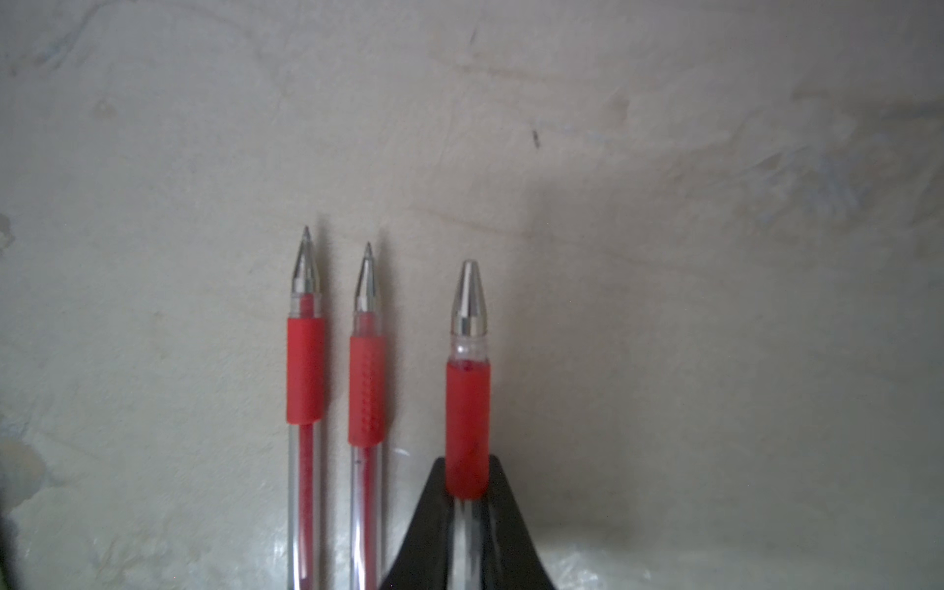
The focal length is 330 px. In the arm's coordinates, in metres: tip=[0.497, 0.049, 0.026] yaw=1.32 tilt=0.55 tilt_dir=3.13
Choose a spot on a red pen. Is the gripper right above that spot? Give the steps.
Red pen: pixel (306, 322)
Where the gripper would land: (463, 480)
Offset right in the picture: about -0.047 m
Offset up in the picture: about 0.042 m
Picture right, in the arm's axes = (cos(yaw), sin(yaw)) = (cos(1.32), sin(1.32)) = (0.248, 0.969)
Picture up, in the arm's axes = (-sin(yaw), cos(yaw)) = (-0.969, 0.248)
Move = offset right * picture right + offset up * picture up = -0.047 * (0.248, 0.969) + 0.042 * (-0.969, 0.248) = (-0.052, -0.035) m
Goal = tip + move = (0.497, 0.049) + (-0.052, -0.035) = (0.445, 0.014) m
Distance to move = sqrt((-0.052)^2 + (-0.035)^2) = 0.063 m
Lined up (within 0.02 m)? 0.063 >= 0.02, so no
